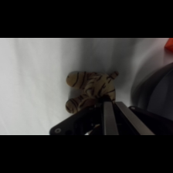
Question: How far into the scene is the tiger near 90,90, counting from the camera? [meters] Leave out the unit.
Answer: 0.145

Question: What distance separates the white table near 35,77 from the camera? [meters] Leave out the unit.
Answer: 0.191

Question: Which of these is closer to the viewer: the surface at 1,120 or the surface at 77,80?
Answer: surface at 77,80

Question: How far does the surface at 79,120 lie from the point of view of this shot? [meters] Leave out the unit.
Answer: 0.095

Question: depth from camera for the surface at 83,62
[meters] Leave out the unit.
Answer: 0.190

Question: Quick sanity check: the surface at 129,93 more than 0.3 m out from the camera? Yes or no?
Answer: no

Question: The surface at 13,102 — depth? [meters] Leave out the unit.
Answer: 0.200

